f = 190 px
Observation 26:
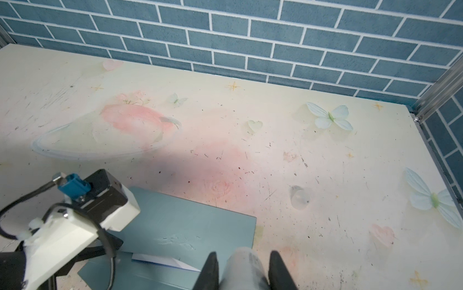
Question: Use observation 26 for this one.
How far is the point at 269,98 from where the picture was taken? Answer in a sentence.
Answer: Measured from the camera, the point at 269,98 is 48 centimetres away.

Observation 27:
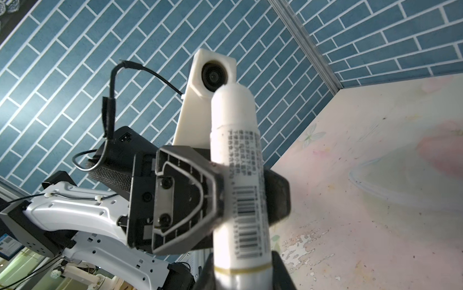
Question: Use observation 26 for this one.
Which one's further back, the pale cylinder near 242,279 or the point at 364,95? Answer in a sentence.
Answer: Of the pale cylinder near 242,279 and the point at 364,95, the camera is farther from the point at 364,95.

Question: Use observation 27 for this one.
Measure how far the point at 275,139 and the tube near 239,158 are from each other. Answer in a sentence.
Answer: The actual distance between the point at 275,139 and the tube near 239,158 is close to 70 centimetres.

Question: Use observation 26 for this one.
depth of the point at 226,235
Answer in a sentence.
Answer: Looking through the camera, the point at 226,235 is about 29 centimetres away.

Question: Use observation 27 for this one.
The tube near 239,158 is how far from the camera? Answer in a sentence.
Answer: The estimated depth of the tube near 239,158 from the camera is 8 centimetres.

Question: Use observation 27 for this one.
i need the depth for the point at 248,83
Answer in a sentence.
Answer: Looking through the camera, the point at 248,83 is about 71 centimetres away.

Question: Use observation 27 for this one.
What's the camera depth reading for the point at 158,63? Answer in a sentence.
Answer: Looking through the camera, the point at 158,63 is about 65 centimetres away.

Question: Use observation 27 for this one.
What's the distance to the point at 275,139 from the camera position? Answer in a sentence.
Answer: Looking through the camera, the point at 275,139 is about 76 centimetres away.

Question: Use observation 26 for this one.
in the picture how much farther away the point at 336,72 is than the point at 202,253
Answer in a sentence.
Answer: The range offset of the point at 336,72 beyond the point at 202,253 is 21 centimetres.

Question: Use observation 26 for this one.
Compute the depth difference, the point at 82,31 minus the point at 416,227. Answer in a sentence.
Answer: The offset in depth of the point at 82,31 relative to the point at 416,227 is 25 centimetres.

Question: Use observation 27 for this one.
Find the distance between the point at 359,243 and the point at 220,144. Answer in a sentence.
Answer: The direct distance between the point at 359,243 and the point at 220,144 works out to 35 centimetres.

